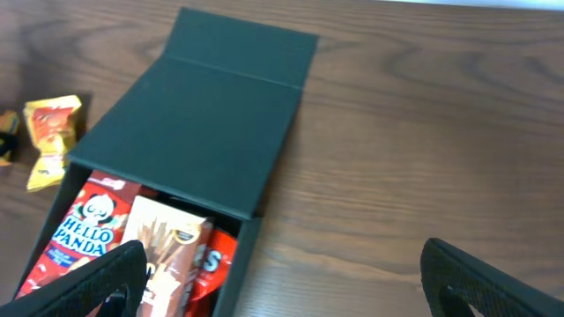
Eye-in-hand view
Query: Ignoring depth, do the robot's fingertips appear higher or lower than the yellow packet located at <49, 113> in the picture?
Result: In the picture, the robot's fingertips appear lower than the yellow packet located at <49, 113>.
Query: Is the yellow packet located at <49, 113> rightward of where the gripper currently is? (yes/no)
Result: no
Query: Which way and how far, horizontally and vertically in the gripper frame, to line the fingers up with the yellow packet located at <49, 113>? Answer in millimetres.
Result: The gripper should go 293 mm left and 27 mm down.
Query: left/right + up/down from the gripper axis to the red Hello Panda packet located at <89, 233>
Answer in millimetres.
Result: Go 186 mm left and 111 mm down.
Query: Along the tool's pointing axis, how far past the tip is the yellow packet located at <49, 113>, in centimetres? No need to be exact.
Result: About 28 cm along the axis.
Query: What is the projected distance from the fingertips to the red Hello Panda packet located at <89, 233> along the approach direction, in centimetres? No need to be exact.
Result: 15 cm ahead.
